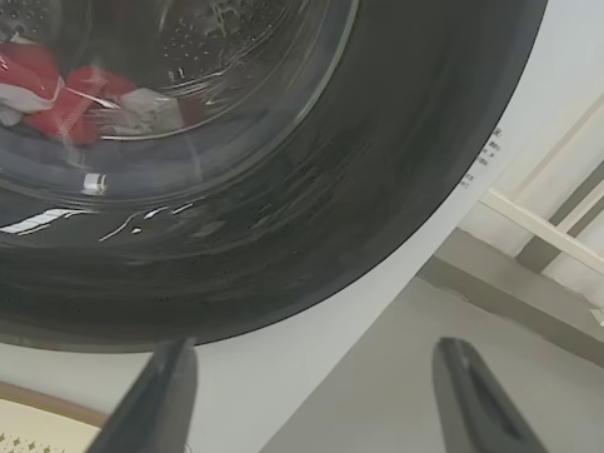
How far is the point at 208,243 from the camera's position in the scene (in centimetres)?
39.4

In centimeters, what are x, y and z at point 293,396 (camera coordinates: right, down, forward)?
(-0.6, 15.0, 52.7)

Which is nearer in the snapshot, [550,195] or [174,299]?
[174,299]

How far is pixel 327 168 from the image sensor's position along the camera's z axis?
0.367 metres

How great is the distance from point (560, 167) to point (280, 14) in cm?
130.9

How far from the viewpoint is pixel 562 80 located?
1.265 ft

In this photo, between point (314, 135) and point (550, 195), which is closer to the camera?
point (314, 135)

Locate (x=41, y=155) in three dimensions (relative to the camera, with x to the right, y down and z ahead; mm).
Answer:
(-177, -48, 421)

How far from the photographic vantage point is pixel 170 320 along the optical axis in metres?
0.396

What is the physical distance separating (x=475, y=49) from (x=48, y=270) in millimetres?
285

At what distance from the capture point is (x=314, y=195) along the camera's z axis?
0.375 meters

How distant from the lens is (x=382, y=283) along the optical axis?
46.5 centimetres

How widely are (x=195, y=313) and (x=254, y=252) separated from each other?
5.6cm

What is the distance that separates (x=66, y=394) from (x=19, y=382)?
0.038 meters

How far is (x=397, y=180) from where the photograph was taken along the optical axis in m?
0.365

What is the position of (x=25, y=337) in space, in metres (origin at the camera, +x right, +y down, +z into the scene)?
(-0.180, 0.073, 0.395)

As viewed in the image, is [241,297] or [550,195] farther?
[550,195]

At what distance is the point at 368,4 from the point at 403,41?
0.027 m

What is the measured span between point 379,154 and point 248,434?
0.317 m

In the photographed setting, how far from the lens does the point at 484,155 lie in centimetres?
40.9

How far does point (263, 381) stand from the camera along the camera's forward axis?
512mm
